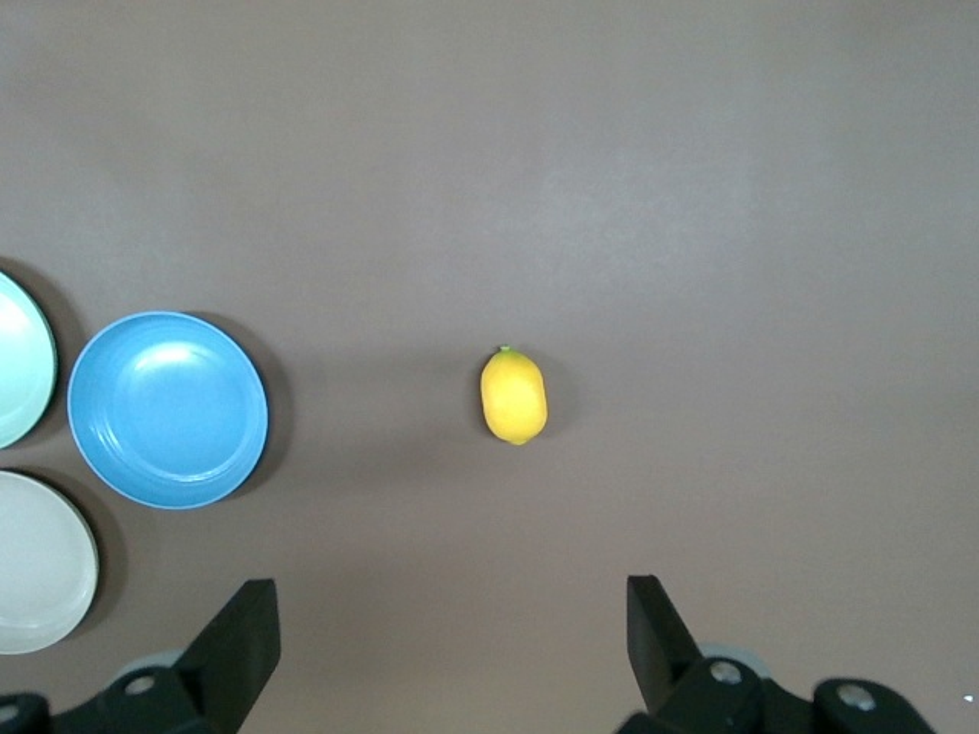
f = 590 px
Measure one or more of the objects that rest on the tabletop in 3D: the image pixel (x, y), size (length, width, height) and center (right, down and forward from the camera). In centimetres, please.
1. blue plate: [165, 409], [19.0, 18.9, 2.3], [-31.4, 4.4, 58.4] cm

